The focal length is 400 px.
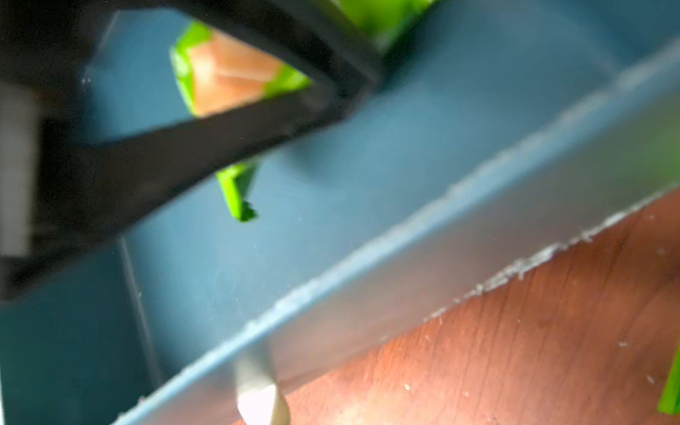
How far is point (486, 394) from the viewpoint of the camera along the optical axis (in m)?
0.14

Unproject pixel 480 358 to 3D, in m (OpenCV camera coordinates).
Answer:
(0.047, 0.048, 0.148)

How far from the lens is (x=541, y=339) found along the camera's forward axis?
138mm

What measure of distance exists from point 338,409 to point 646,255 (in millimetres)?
121

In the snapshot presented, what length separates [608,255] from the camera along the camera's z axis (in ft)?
0.43

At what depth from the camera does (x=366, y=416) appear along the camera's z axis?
16.9 cm

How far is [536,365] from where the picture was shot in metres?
0.14

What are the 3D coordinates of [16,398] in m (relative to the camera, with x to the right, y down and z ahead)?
(-0.129, 0.070, 0.140)

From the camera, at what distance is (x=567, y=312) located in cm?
13.6

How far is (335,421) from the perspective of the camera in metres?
0.18

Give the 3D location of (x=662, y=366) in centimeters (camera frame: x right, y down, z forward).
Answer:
(8.4, 3.9, 12.1)

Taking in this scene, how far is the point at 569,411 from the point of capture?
131 millimetres

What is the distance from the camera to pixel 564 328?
13.5cm
